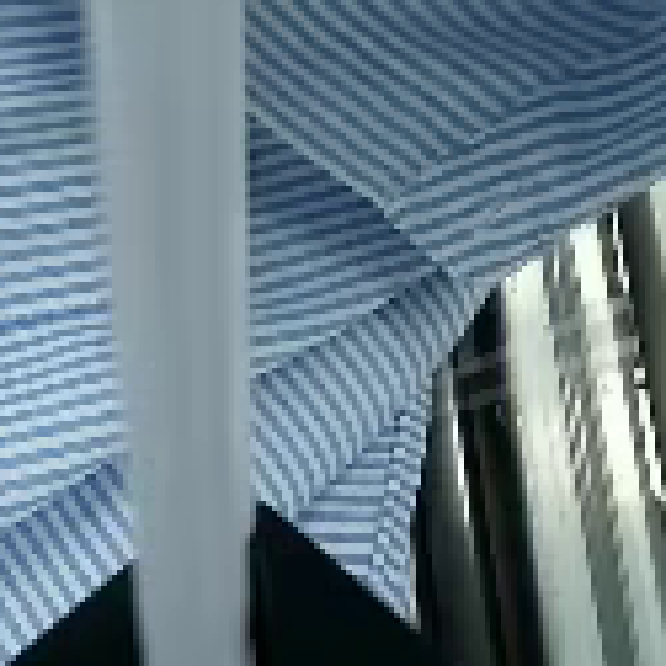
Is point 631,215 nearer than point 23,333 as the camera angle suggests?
No

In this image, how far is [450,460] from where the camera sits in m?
0.317

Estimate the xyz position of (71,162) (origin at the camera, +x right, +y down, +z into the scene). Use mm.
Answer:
(-52, -34, 255)

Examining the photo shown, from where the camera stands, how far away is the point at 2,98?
0.249 metres

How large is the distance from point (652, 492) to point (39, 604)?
158 millimetres

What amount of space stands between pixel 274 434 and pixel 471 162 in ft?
0.228

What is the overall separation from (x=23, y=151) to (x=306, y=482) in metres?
0.090

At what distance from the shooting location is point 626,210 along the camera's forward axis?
0.341 metres

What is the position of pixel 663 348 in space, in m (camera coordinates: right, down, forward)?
(0.083, 0.004, 0.334)

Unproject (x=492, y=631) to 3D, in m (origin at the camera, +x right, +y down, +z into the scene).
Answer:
(0.038, 0.072, 0.312)

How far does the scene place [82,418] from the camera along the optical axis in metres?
0.247

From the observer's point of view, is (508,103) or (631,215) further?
(631,215)

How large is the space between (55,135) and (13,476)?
0.069 meters

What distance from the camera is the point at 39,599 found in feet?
0.809

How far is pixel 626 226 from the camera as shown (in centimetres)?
33.9

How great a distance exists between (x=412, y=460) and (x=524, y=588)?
49 millimetres

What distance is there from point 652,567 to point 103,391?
0.150 metres

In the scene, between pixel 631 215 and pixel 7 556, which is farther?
pixel 631 215

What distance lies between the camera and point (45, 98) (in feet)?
0.829

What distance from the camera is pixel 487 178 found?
242mm

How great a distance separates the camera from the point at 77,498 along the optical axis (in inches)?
10.06
